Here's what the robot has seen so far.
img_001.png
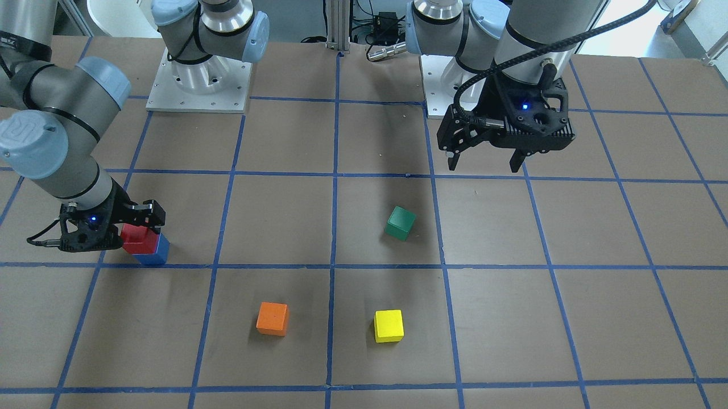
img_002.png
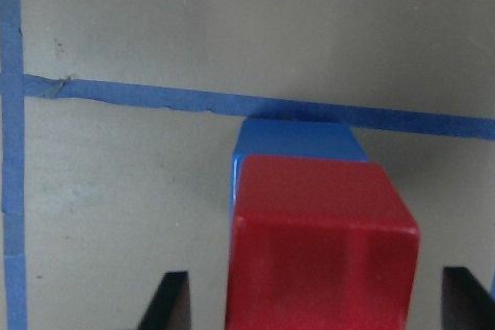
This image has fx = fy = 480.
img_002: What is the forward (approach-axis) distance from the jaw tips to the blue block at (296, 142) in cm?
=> about 3.2 cm
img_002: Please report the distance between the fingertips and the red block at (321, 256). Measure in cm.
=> about 4.1 cm
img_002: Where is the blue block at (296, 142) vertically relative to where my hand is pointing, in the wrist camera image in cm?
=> 4.2 cm up
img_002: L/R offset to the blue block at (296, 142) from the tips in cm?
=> 0.4 cm to the left
